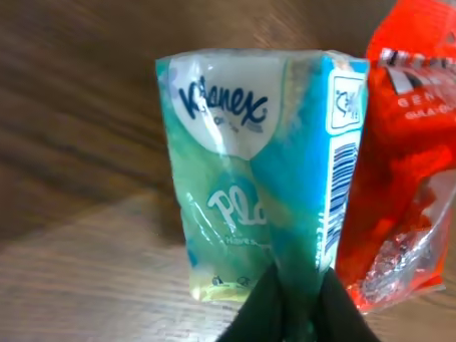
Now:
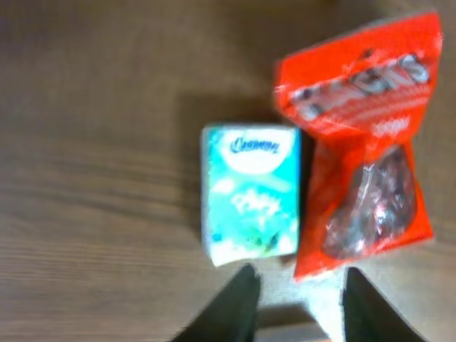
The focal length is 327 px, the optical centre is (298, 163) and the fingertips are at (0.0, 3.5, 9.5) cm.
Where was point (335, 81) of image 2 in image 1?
[419, 58]
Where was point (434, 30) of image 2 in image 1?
out of view
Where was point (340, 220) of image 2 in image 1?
[393, 244]
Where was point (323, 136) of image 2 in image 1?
[401, 120]
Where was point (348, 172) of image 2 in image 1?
[408, 179]
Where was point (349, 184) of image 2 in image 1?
[410, 195]
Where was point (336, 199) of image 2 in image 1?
[389, 214]
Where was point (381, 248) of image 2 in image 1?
[415, 287]
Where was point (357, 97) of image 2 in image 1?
[448, 82]
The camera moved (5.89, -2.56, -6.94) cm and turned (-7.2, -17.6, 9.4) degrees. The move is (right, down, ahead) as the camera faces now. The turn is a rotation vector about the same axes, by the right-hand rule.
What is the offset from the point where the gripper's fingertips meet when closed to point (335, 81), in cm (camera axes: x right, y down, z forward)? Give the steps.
Same point in image 1: (419, 58)
Lens distortion: small
With the camera's turn undone = (419, 58) rotated by (7.2, 17.6, -9.4) degrees = (535, -47)
Disparity in x = 535 - 335 = 200 px
Pixels from centre = 535 - 298 = 237 px
Depth = (focal length × move right - pixels from centre × move ahead) / disparity = (327 × 5.89 - 237 × (-6.94)) / 200 = (1926.03 - (-1644.78)) / 200 = 3570.81 / 200 = 17.9 cm
Right of the camera = (x - centre x) × depth / focal length = (335 - 298) × 17.9 / 327 = 2.0 cm
Down from the camera = (y - centre y) × depth / focal length = (81 - 163) × 17.9 / 327 = -4.5 cm
From the fingertips = (right, down, depth) - fingertips = (2.0, -4.5, 17.9) - (0.0, 3.5, 9.5) = (2.0, -8.0, 8.4) cm
Between the fingers? no
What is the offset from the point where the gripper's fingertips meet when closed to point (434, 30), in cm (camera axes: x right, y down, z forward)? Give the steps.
Same point in image 1: out of view, so can't triangulate
Depth by eye ≈ 19.9 cm
Right of the camera = (x - centre x) × depth / focal length = (434 - 298) × 19.9 / 327 = 8.3 cm
Down from the camera = (y - centre y) × depth / focal length = (30 - 163) × 19.9 / 327 = -8.1 cm
From the fingertips = (right, down, depth) - fingertips = (8.3, -8.1, 19.9) - (0.0, 3.5, 9.5) = (8.3, -11.6, 10.4) cm
Between the fingers? no
